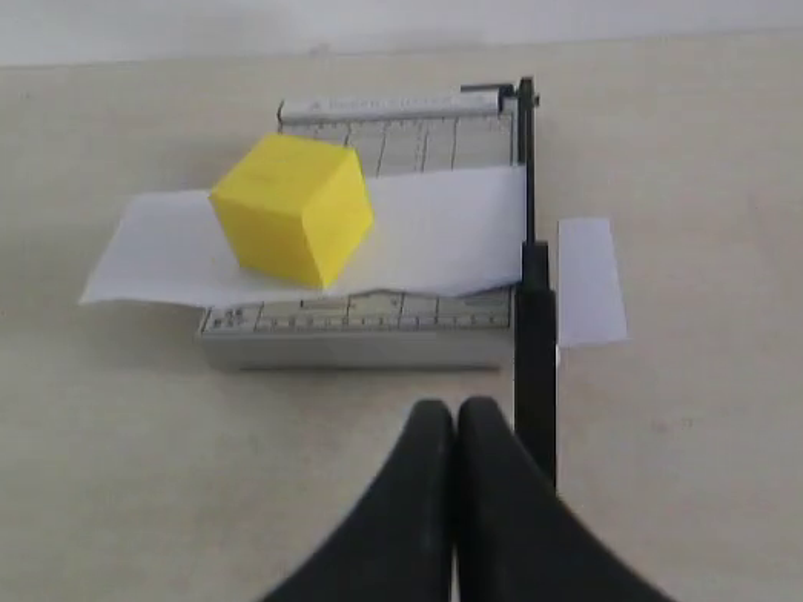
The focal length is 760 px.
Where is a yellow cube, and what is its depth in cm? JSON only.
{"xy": [292, 206], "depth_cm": 40.0}
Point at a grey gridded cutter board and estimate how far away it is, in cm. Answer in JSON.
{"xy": [355, 330], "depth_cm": 41.1}
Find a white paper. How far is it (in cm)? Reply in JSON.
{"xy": [438, 228], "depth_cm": 46.1}
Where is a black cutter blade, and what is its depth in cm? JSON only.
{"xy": [535, 330], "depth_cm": 35.7}
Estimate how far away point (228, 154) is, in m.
0.605
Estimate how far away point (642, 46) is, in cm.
65.2
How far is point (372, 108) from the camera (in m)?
0.551
